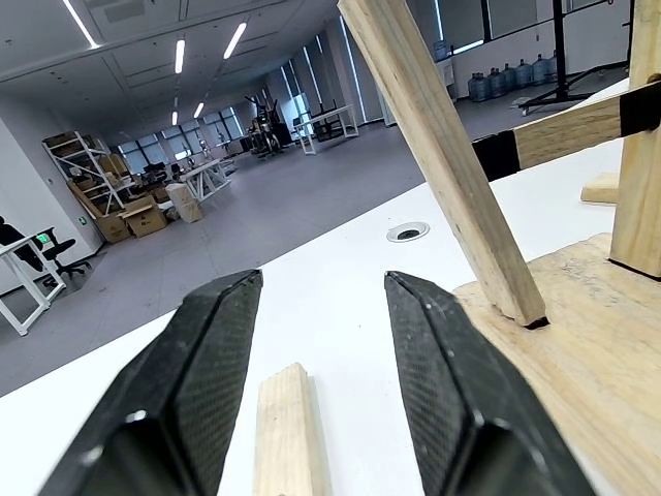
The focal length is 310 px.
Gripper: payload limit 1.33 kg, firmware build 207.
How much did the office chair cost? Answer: The photo can't show what the chair cost.
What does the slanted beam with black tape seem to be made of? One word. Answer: Wood
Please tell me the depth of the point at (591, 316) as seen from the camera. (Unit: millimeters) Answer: 192mm
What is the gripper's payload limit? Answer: 1.33 kg
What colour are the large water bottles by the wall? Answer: Blue
